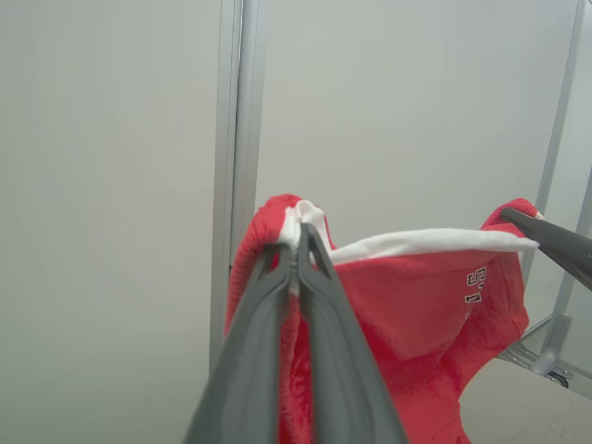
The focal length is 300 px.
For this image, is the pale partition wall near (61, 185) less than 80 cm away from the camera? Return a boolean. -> true
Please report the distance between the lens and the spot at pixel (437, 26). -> ~50.4 cm
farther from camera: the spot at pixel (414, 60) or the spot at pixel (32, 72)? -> the spot at pixel (414, 60)
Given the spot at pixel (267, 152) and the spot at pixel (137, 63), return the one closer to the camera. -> the spot at pixel (137, 63)
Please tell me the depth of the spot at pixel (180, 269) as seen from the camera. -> ~41.6 cm
